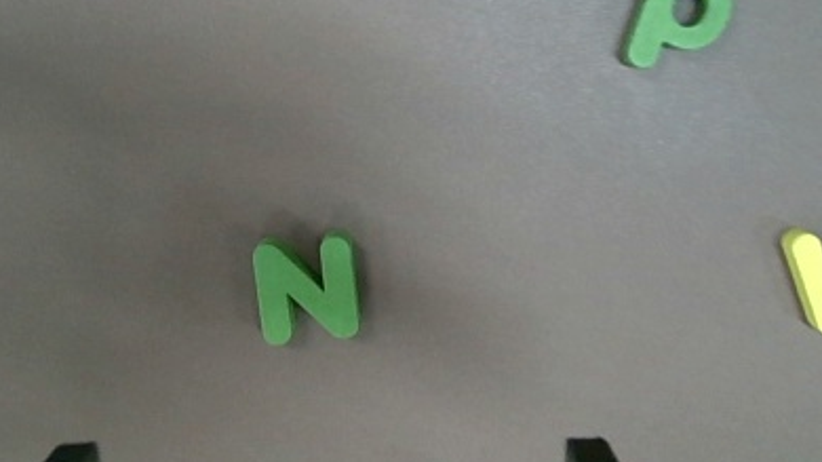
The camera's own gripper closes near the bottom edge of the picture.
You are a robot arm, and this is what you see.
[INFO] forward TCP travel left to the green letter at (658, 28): 80 mm
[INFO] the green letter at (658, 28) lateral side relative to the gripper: Right
